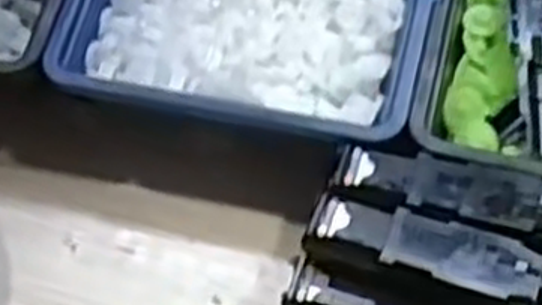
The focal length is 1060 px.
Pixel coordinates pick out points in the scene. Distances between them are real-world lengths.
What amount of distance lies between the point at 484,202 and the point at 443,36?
0.07 metres

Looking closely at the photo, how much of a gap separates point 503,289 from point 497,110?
8.4 centimetres

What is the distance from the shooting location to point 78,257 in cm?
43.3

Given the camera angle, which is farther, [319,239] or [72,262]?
[72,262]

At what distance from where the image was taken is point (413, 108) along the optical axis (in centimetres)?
39.7

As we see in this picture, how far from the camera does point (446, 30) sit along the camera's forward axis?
416 millimetres

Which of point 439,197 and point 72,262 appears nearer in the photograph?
point 439,197

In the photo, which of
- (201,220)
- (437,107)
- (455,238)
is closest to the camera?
(455,238)

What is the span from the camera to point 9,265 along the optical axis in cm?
42.7

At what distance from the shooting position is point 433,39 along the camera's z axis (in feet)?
1.35

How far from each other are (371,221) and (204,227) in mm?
97

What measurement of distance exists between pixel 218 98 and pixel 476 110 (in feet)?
0.33

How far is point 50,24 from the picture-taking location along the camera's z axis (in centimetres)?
42.9

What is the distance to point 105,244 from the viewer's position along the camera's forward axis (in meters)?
0.44

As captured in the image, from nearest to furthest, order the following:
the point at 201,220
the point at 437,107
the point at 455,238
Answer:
1. the point at 455,238
2. the point at 437,107
3. the point at 201,220

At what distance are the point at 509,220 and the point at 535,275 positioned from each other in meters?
0.02

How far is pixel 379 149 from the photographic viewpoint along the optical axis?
39.0cm

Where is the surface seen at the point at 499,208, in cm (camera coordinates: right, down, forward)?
(8.1, 2.0, 37.4)

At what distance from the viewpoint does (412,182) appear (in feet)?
1.25

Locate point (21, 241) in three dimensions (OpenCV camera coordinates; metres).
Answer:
(-0.101, 0.036, 0.435)

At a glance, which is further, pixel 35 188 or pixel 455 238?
pixel 35 188

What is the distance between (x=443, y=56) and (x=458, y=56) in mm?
12

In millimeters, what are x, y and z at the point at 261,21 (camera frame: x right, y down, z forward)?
(-4, -54, 438)
